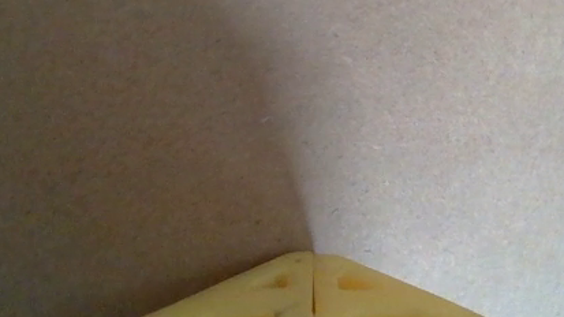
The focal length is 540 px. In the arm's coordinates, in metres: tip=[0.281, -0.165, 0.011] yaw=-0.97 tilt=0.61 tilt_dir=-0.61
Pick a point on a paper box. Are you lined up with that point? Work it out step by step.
Paper box: pixel (344, 0)
Spot straight below the gripper: (298, 272)
Gap right in the image: about 0.009 m
Gap up in the image: about 0.048 m
Image right, in the arm's axes = (cos(yaw), sin(yaw)) = (cos(-0.97), sin(-0.97)) = (0.565, -0.825)
Image up, in the arm's axes = (-sin(yaw), cos(yaw)) = (0.825, 0.565)
Move = gap right * image right + gap up * image up = 0.009 * (0.565, -0.825) + 0.048 * (0.825, 0.565) = (0.045, 0.020) m
New position = tip + move = (0.281, -0.165) + (0.045, 0.020) = (0.326, -0.145) m
Distance to move = sqrt(0.045^2 + 0.020^2) = 0.049 m
Lined up (within 0.02 m)? 0.049 >= 0.02, so no
